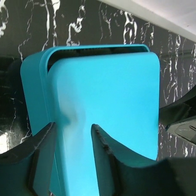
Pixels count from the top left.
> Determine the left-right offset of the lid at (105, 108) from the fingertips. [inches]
1.4 inches right
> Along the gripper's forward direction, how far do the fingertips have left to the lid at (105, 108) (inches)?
1.5 inches
